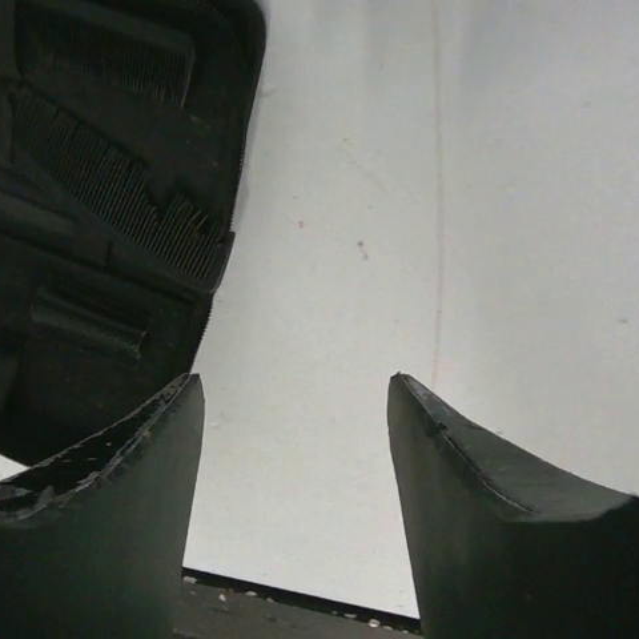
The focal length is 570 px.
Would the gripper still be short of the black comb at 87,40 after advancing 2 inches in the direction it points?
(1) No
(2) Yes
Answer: (2)
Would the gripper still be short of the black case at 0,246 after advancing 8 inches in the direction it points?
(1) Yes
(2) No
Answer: (2)
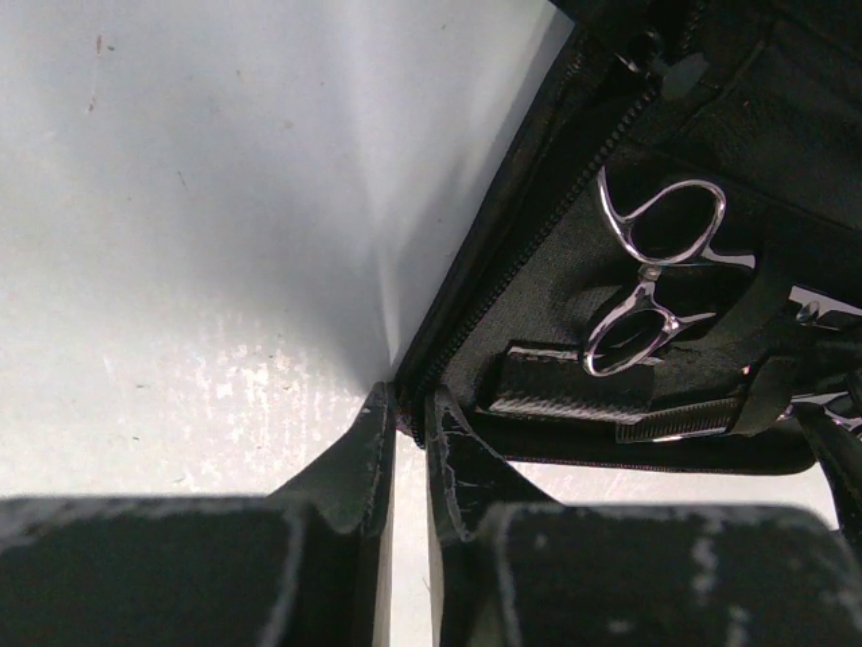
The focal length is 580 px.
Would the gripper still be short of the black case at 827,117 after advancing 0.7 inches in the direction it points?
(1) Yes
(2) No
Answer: (1)
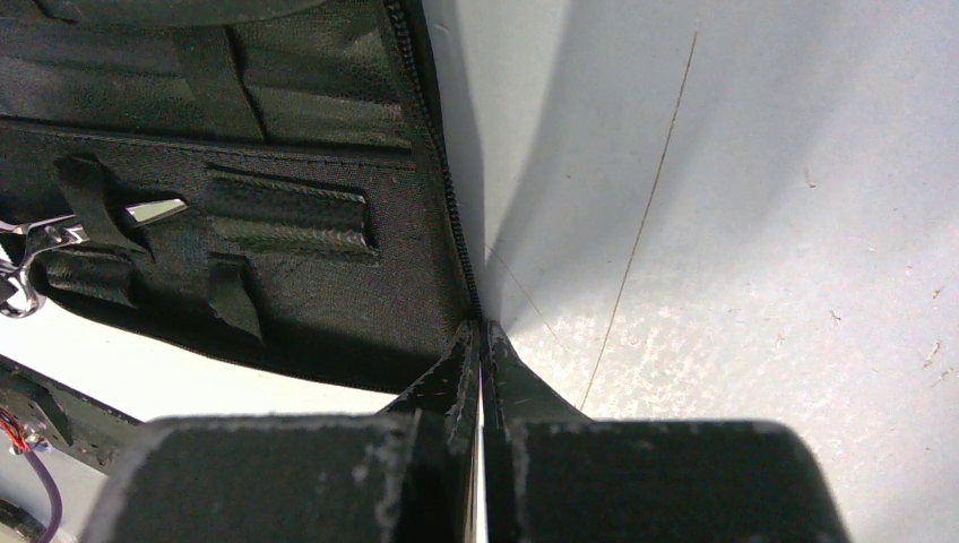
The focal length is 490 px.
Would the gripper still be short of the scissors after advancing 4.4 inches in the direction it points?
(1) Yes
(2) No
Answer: (2)
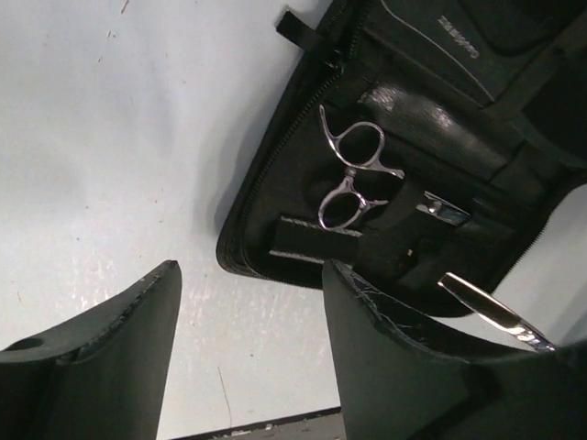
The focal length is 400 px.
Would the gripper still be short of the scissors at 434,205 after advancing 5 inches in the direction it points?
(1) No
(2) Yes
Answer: (1)
